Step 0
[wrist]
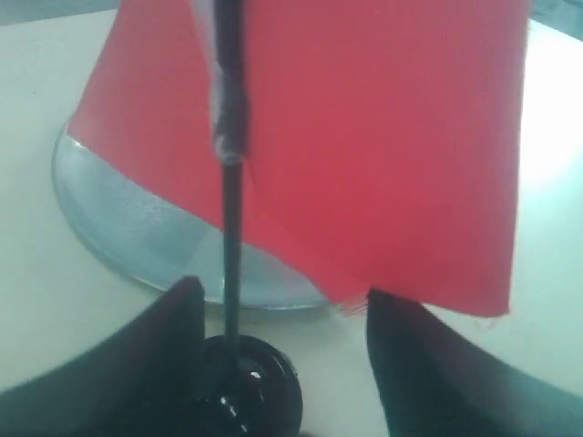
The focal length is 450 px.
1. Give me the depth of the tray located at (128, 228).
28.9 centimetres
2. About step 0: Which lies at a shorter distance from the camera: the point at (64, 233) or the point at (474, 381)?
the point at (474, 381)
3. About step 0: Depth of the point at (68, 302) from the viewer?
25.0 centimetres
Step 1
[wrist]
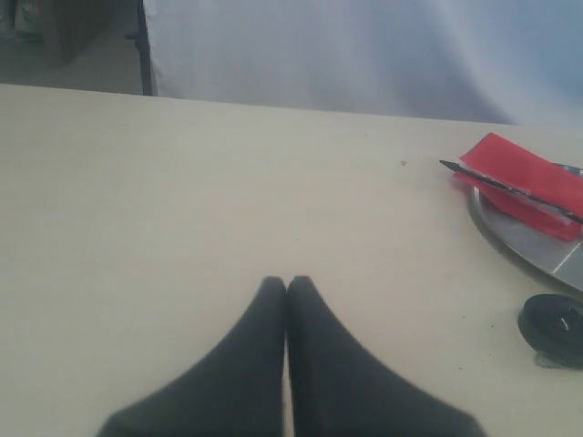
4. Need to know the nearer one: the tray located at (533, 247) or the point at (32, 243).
the point at (32, 243)
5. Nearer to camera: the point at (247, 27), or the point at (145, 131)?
the point at (145, 131)
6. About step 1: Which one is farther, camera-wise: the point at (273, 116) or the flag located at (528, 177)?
the point at (273, 116)
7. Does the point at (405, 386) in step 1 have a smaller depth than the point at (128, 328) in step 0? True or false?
true
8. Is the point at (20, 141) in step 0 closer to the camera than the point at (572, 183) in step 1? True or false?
true
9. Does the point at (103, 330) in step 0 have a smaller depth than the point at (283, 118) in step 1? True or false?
true
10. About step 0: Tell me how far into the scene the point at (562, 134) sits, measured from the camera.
49.0 centimetres
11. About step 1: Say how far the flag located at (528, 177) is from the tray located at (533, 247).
10.8 centimetres
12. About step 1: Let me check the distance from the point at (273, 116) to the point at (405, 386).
62.6 centimetres
